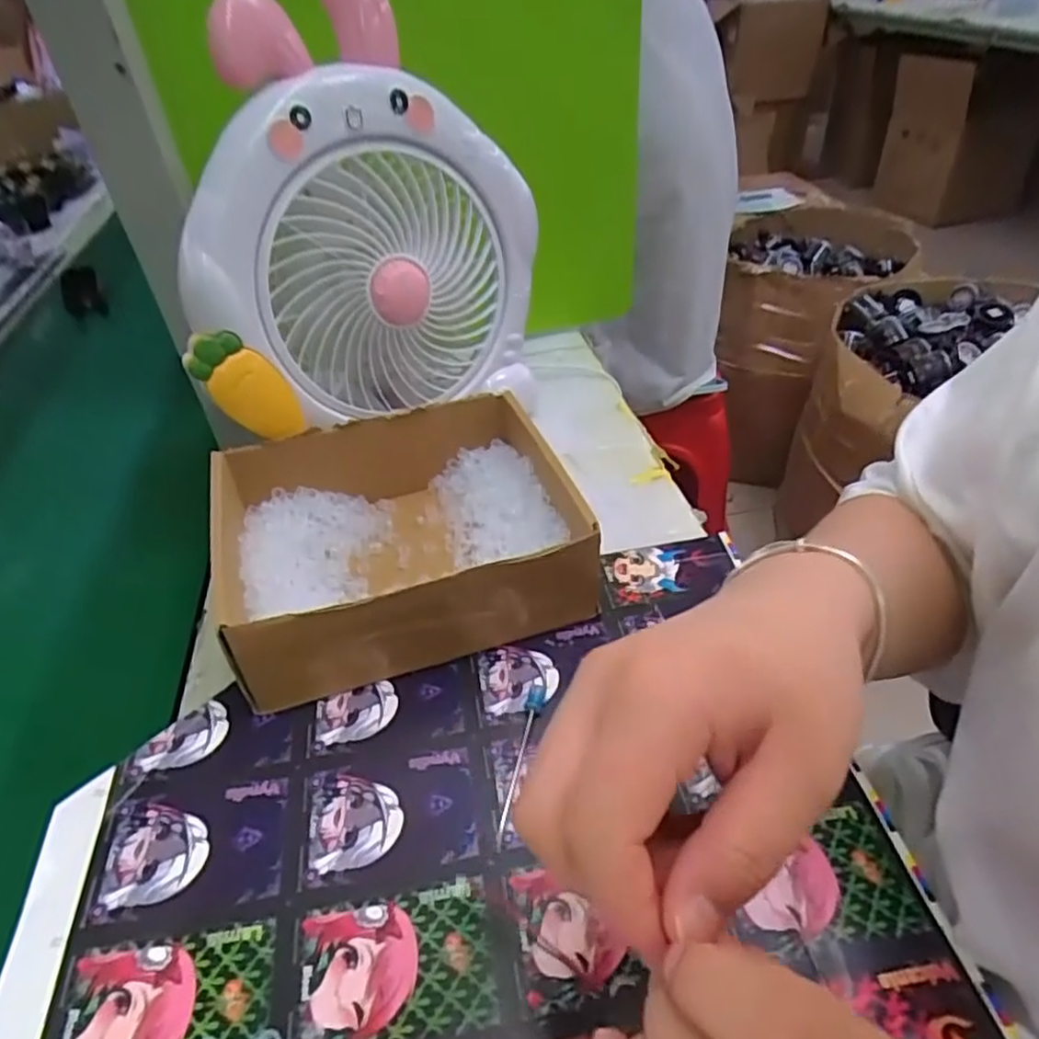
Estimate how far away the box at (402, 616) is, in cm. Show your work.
Edges: (209, 612), (588, 503)
True size parallel to the image plane ≈ 24.9 cm
Size in the image = √((588 - 209)² + (612 - 503)²) = 394 px
Focal length ≈ 690 px
Depth = focal length × true size / size in the image = 690 × 24.9 / 394 = 43.6 cm
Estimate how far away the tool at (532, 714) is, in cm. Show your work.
Edges: (544, 675), (497, 831)
True size parallel to the image plane ≈ 8.4 cm
Size in the image = √((544 - 497)² + (831 - 675)²) = 163 px
Depth = focal length × true size / size in the image = 690 × 8.4 / 163 = 35.6 cm
